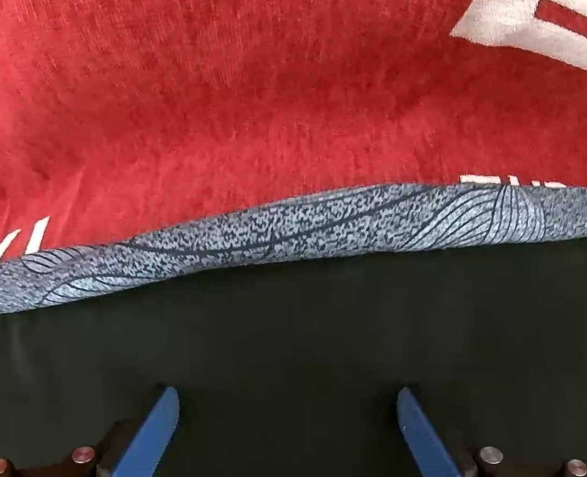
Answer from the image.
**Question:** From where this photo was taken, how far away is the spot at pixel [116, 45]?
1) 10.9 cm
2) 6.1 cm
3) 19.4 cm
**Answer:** 1) 10.9 cm

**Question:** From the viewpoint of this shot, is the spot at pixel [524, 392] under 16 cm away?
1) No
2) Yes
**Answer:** 2) Yes

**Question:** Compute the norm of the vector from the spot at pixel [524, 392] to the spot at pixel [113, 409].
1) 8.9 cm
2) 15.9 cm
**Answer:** 2) 15.9 cm

